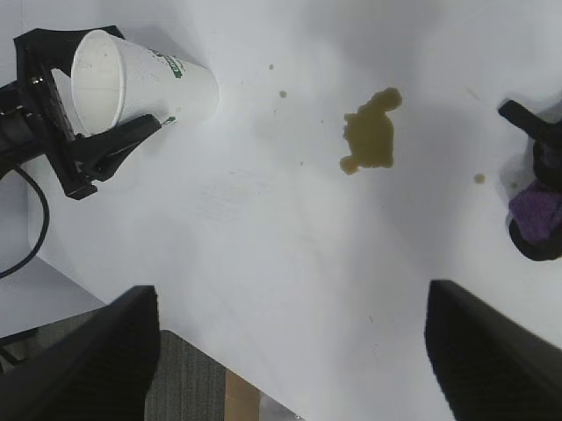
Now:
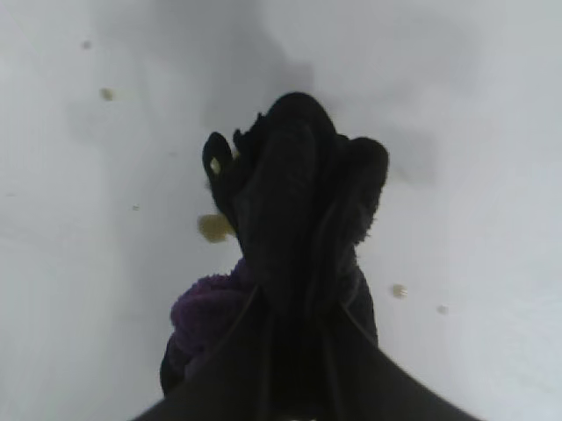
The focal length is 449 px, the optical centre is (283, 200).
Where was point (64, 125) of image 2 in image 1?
[250, 127]
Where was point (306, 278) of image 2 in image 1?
moved
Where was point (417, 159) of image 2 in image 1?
[466, 83]
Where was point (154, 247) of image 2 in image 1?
[308, 190]
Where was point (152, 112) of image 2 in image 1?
[297, 104]
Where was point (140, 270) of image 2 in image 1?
[301, 207]
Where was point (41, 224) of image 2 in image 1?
[242, 192]
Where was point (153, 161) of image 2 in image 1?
[301, 134]
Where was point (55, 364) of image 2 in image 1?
[257, 282]
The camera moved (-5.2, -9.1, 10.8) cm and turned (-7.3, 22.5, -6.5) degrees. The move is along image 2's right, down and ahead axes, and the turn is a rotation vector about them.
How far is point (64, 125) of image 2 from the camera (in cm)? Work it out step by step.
Match in image 1: (250, 127)
Lens distortion: small
Without the rotation = (250, 127) rotated by (7.3, -22.5, 6.5) degrees = (67, 39)
Parallax in y = 39 - 125 = -86 px
Pixels from centre = 39 - 200 = -161 px
Depth = (focal length * move down - pixels from centre * move ahead) / parallax = (449 * (-9.1) - (-161) * 10.8) / (-86) = (-4085.9 - (-1738.8)) / (-86) = -2347.1 / (-86) = 27.3 cm
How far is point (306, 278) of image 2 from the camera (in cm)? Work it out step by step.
Match in image 1: it moved, so can't triangulate
Depth ~ 10.4 cm
